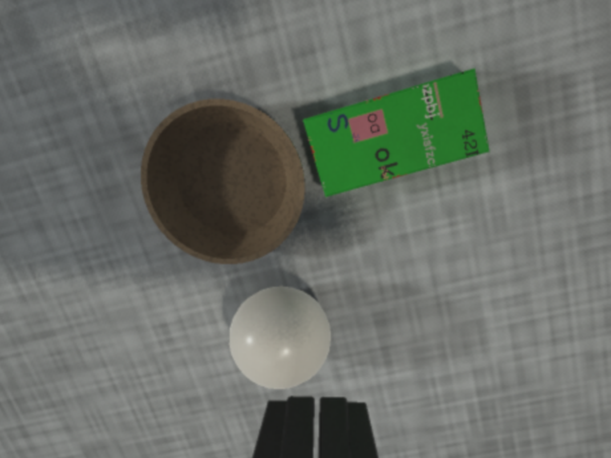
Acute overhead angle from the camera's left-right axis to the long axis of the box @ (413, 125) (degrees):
17 deg
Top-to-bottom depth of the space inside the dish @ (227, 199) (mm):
14mm
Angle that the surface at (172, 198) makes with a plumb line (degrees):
37 deg
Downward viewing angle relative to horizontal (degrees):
75 deg
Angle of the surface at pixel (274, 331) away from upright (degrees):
56 deg
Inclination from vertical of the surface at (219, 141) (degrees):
90 deg
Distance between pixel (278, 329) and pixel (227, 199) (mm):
58mm
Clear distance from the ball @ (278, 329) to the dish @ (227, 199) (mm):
13mm
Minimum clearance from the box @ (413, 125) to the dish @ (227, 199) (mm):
5mm
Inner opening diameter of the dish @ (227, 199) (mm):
57mm
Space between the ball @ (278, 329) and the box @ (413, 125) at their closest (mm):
39mm
